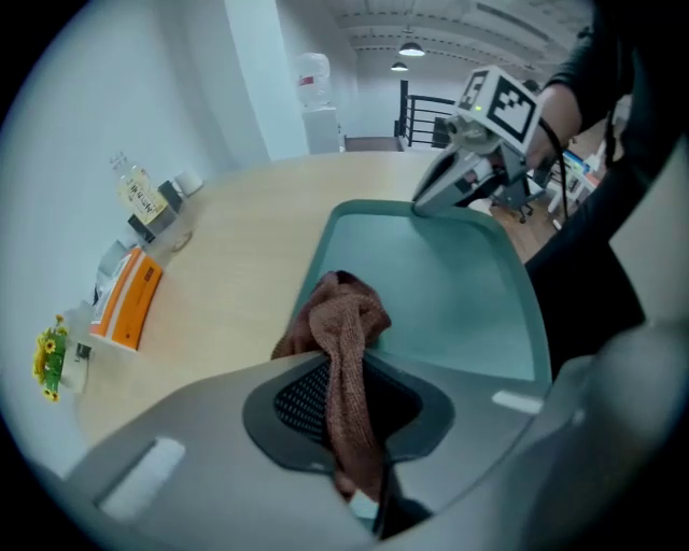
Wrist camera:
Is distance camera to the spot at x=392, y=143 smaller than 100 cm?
nope
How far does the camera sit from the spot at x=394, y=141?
286.3 cm
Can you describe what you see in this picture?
My gripper holds a brown cloth over a light wooden table with a green tray, while a bottle, an orange-and-white box and yellow flowers stand along the left side and a person on the right holds another gripper.
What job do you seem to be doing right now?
I seem to be moving a brown cloth held in my gripper, either into or out of the green tray.
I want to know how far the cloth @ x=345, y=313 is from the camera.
11.0 cm
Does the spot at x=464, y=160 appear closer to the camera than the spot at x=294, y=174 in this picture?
yep
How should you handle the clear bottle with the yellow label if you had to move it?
Grip it gently but firmly around its body and keep it upright so that it doesn't tip over.
